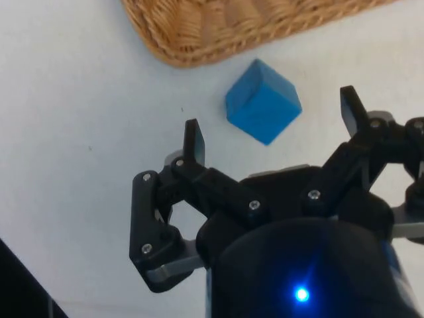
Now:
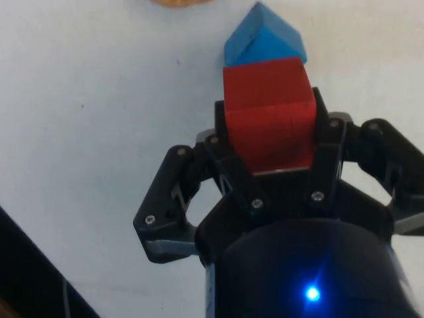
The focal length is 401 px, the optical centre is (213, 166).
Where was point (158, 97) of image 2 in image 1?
[164, 142]
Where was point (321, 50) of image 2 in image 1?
[314, 100]
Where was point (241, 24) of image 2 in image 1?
[241, 78]
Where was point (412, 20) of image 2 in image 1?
[395, 72]
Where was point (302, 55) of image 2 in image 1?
[297, 107]
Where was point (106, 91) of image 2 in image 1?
[116, 137]
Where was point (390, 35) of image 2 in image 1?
[376, 86]
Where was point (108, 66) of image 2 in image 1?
[119, 115]
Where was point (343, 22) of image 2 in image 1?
[333, 76]
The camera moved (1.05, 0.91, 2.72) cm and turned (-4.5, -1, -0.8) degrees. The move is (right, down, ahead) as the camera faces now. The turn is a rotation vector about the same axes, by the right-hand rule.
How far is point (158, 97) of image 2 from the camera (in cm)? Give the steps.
Match in image 1: (164, 142)
Lens distortion: small
Without the rotation = (164, 142) rotated by (4.5, 1, 0.8) degrees = (171, 110)
Disparity in x = 171 - 158 = 13 px
Pixels from centre = 171 - 213 = -42 px
Depth = (focal length · move right - pixels from centre · move ahead) / disparity = (401 · 1.05 - (-42) · 2.72) / 13 = (421.05 - (-114.24)) / 13 = 535.29 / 13 = 41.2 cm
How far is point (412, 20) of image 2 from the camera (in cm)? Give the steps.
Match in image 1: (395, 72)
Lens distortion: small
Without the rotation = (395, 72) rotated by (4.5, 1, 0.8) degrees = (409, 40)
Disparity in y = 40 - 20 = 20 px
Pixels from centre = 40 - 166 = -126 px
Depth = (focal length · move down - pixels from centre · move ahead) / disparity = (401 · 0.91 - (-126) · 2.72) / 20 = (364.91 - (-342.72)) / 20 = 707.63 / 20 = 35.4 cm
